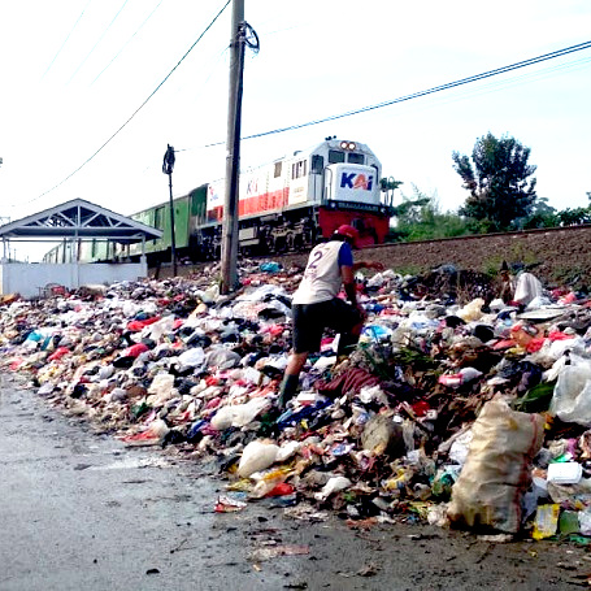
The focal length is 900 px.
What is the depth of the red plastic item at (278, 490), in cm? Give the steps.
Opposite edges: (265, 495), (295, 490)
True size ≈ 18.6 cm
Size in pixels = √((295 − 265)² + (495 − 490)²) = 30 px
Distance = focal length × true size / size in pixels = 900 × 18.6 / 30 = 558.0 cm
